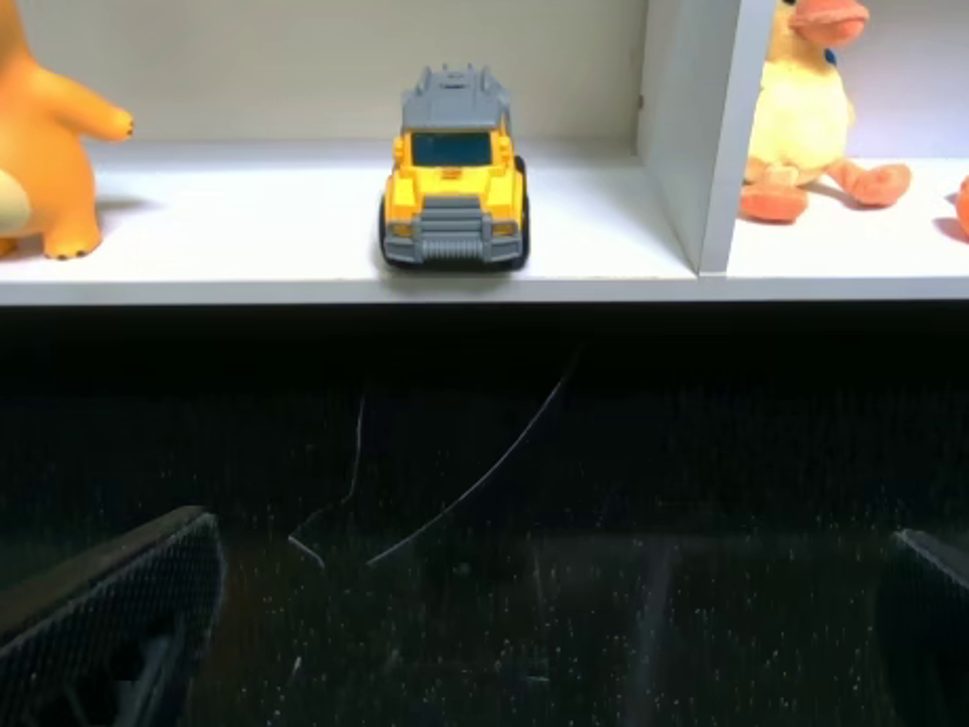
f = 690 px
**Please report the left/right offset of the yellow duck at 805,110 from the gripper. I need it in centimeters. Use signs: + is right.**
+12.7

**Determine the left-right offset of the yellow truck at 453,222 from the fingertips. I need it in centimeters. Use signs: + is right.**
-3.5

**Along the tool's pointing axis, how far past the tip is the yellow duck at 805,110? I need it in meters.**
0.295

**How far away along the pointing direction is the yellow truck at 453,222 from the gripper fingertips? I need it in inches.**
7.5

